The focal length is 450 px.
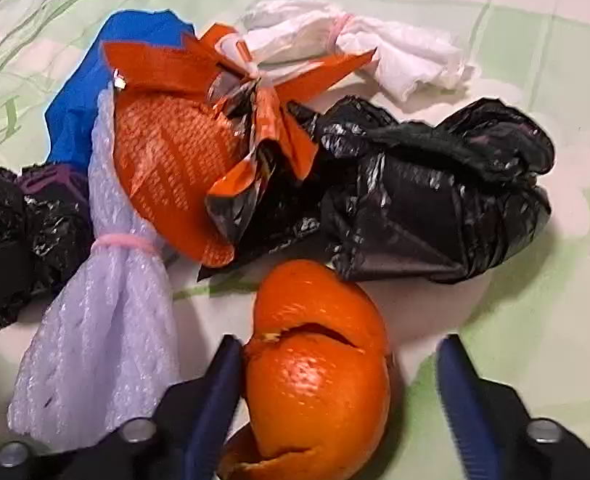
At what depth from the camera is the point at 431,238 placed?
116 millimetres

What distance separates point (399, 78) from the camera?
0.193 m

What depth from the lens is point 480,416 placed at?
0.079m

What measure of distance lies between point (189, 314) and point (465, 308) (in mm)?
95

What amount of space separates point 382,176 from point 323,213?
0.073 feet

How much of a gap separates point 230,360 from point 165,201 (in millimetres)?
57

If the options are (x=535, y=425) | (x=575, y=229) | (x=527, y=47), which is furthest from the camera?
(x=527, y=47)

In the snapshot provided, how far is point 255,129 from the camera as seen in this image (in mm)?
140

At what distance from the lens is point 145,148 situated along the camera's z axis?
5.09 inches

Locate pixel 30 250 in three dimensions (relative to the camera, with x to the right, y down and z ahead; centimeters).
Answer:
(-9.9, 0.4, 14.6)

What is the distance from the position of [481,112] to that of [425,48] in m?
0.078

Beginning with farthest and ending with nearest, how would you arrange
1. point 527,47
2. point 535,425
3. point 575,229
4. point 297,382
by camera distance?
point 527,47
point 575,229
point 297,382
point 535,425

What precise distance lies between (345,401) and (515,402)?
3.8 cm

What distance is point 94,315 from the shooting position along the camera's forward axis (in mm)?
126

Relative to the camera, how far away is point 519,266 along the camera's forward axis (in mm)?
137

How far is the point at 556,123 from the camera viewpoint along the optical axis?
0.566 feet

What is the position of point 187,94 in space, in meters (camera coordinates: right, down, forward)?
(-0.037, -0.049, 0.144)

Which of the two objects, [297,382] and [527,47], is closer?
[297,382]

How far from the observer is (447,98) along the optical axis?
197 mm

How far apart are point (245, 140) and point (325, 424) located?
10.0 cm

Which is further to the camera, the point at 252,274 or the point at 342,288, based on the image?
the point at 252,274

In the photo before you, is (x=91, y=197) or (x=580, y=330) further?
(x=91, y=197)

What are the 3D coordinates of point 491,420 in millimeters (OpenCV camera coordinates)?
(38, 36, 77)
